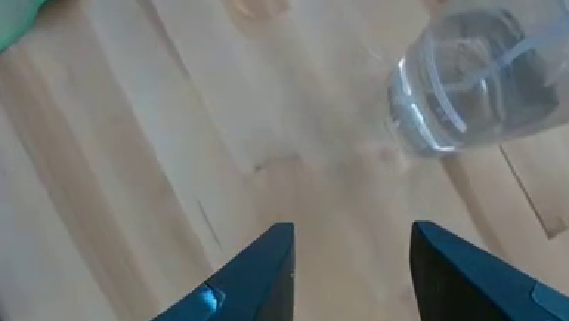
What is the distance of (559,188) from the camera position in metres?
0.337

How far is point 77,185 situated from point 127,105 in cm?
6.5

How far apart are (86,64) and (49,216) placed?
10.9cm

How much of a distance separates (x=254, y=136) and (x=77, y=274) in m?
0.153

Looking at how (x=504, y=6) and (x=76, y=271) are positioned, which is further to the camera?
(x=76, y=271)

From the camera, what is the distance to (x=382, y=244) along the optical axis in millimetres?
336

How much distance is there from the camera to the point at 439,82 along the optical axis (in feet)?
0.743

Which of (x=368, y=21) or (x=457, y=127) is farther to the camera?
(x=368, y=21)

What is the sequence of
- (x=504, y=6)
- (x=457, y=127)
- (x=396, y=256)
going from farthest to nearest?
(x=396, y=256) > (x=457, y=127) > (x=504, y=6)

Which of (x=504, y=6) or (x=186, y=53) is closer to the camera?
(x=504, y=6)

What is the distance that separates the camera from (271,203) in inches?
13.37

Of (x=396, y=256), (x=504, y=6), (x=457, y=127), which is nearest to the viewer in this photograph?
(x=504, y=6)

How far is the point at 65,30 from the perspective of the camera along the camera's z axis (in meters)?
0.353

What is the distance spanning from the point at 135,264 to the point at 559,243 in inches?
11.91

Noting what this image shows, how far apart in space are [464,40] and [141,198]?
0.783 feet

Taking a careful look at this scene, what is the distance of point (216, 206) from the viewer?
1.115ft

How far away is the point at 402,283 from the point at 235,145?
15.3cm

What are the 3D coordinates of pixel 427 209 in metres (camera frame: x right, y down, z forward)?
(0.103, 0.035, 0.338)

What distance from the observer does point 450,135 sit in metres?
0.248

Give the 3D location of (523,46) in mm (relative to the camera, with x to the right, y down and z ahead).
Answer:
(88, -42, 171)

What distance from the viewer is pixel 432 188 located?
33.9 centimetres

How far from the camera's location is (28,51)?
0.352 metres

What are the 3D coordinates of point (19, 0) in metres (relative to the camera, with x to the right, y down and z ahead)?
(-0.180, -0.109, 0.343)
